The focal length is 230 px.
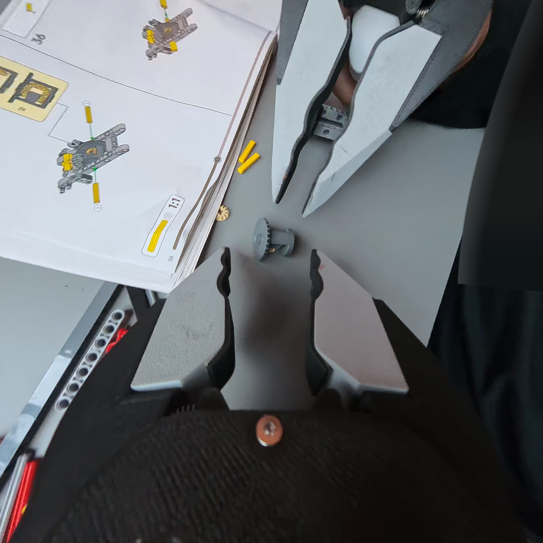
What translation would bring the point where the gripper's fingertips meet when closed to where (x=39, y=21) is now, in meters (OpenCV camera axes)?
(-0.180, -0.179, 0.025)

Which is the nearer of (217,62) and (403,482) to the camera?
(403,482)

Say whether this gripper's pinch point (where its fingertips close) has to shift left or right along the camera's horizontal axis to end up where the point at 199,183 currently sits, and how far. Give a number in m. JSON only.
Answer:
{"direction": "left", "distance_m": 0.052}

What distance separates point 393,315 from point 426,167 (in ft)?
0.696

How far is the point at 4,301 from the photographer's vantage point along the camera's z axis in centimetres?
13.1

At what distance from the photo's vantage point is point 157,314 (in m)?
0.085

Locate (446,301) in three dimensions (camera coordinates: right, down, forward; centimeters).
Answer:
(18.9, 3.3, 24.6)

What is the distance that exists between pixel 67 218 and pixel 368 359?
0.189 m

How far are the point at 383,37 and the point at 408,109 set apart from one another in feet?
0.115

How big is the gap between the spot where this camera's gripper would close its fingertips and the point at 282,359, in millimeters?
74

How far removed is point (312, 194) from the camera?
0.468 ft

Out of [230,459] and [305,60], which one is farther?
[305,60]

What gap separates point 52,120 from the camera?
16.3 cm

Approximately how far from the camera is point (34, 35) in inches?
6.86

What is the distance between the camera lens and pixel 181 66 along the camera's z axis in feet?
0.623

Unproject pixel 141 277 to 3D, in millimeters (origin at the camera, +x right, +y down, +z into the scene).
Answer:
(-79, 4, 139)

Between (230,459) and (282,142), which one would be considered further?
(282,142)

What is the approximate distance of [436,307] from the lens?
18.4 centimetres

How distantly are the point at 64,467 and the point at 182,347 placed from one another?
3.4 centimetres

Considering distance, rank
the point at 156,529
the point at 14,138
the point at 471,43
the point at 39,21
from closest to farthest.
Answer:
the point at 156,529
the point at 471,43
the point at 14,138
the point at 39,21

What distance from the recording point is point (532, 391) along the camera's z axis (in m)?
0.176

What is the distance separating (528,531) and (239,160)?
0.434 metres

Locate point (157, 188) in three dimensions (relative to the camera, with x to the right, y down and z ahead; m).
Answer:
(-0.080, -0.058, 0.160)

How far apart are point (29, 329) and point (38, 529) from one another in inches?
5.23

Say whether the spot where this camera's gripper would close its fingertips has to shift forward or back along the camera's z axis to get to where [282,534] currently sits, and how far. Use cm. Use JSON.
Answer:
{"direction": "back", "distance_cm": 11.5}

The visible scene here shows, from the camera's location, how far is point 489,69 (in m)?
0.192

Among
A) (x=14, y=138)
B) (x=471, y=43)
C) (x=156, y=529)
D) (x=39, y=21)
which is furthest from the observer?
(x=39, y=21)
